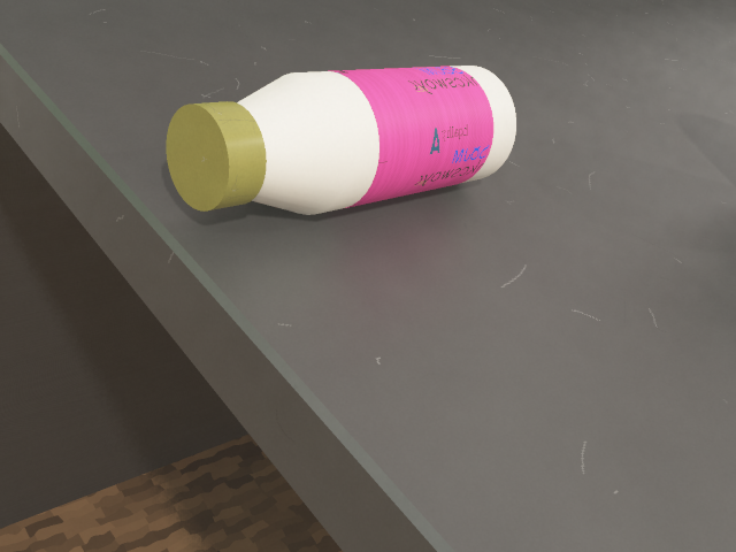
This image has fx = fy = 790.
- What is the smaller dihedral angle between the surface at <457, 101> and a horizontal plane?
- 35°
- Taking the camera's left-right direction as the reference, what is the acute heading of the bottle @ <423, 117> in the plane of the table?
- 44°
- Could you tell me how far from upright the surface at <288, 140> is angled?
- 37°
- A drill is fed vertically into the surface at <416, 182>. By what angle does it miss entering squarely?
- 72°
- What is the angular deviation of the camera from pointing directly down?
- 58°
